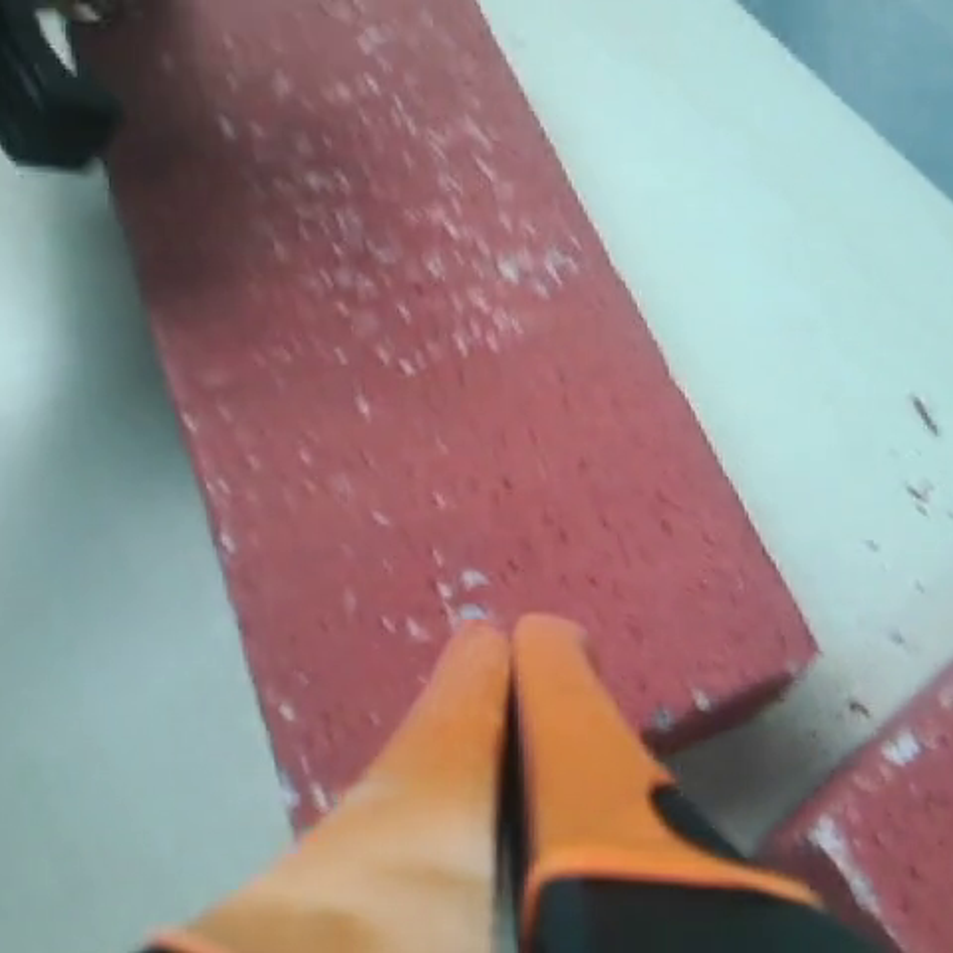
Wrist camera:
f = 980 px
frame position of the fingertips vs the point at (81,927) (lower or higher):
higher
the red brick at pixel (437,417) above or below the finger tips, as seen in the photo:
above
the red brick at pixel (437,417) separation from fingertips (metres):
0.111
